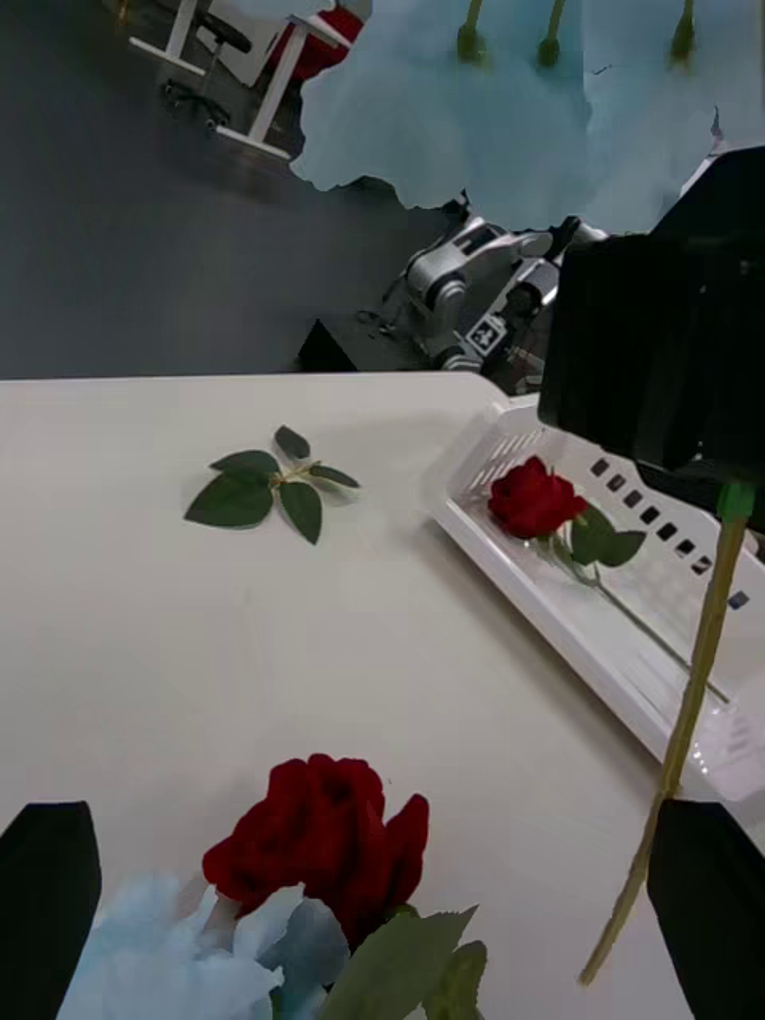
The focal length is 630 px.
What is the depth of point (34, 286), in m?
1.802
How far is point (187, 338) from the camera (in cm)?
204.3
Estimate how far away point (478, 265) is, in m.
1.885
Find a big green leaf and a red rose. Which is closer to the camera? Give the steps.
Big green leaf: at (302, 504), depth ≈ 48.4 cm
Red rose: at (327, 826), depth ≈ 25.2 cm
Depths: 25.2 < 48.4
Answer: red rose
